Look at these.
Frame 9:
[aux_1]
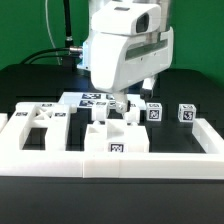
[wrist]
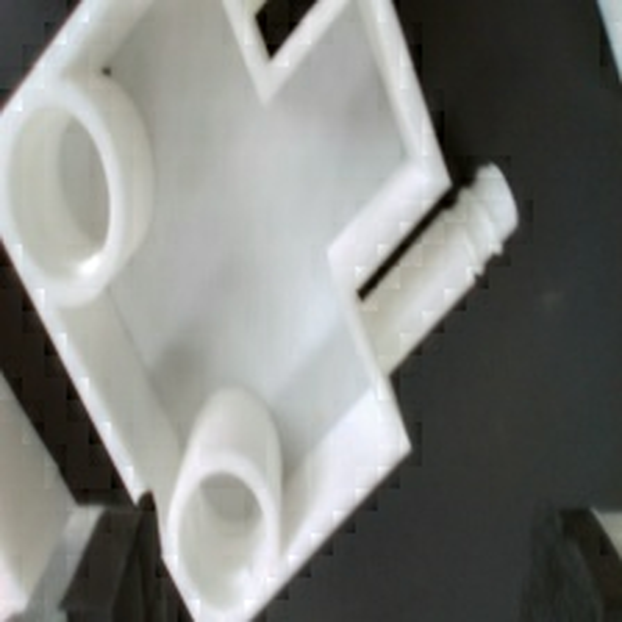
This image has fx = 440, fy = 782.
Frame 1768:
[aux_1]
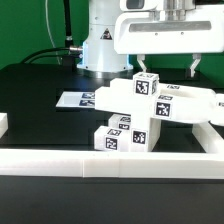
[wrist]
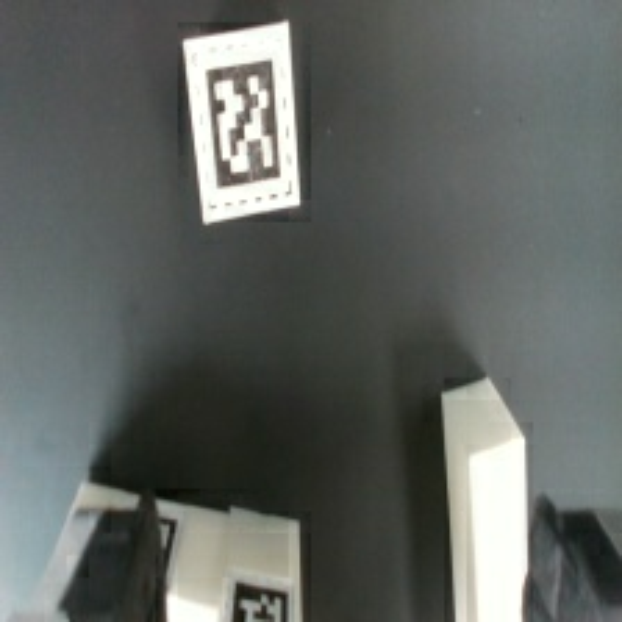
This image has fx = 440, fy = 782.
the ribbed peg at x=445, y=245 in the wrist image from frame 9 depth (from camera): 13 centimetres
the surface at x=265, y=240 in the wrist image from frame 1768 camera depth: 17 centimetres
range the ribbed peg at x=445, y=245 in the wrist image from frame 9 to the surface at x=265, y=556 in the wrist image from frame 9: 8 centimetres
